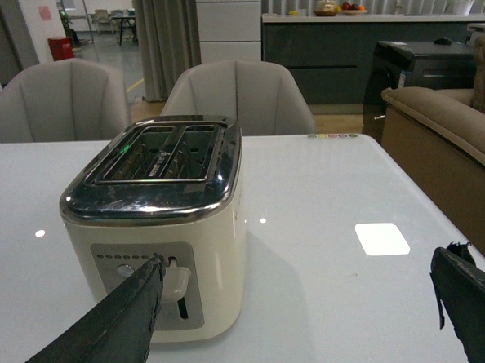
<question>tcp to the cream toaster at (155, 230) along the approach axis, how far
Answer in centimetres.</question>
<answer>Measured along the approach axis, the fingertips are short of the cream toaster at (155, 230) by 12.6 cm.</answer>
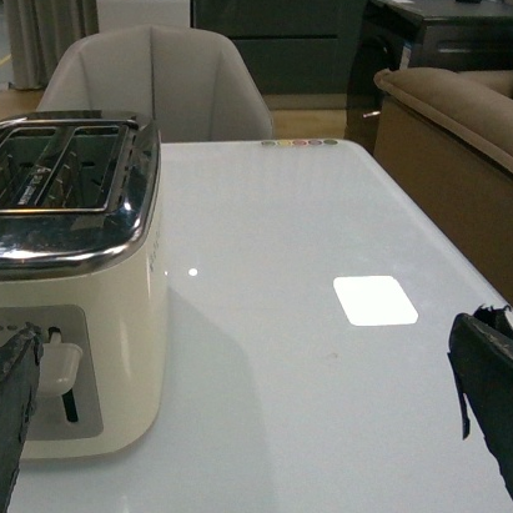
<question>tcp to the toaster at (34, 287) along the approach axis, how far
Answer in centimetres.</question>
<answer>Measured along the approach axis, the fingertips are short of the toaster at (34, 287) by 12.6 cm.</answer>
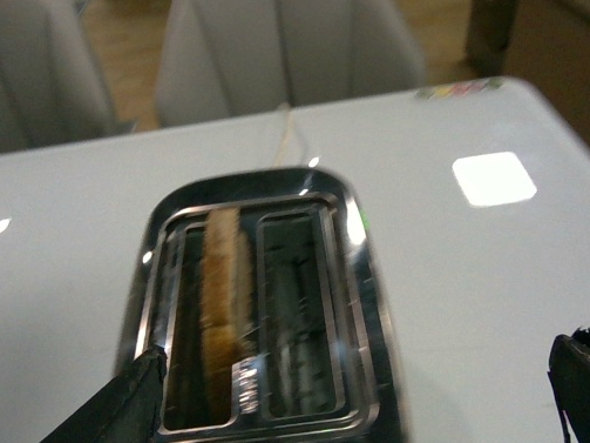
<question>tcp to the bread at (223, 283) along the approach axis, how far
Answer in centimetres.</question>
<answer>Measured along the approach axis, the fingertips are short of the bread at (223, 283) by 12.7 cm.</answer>
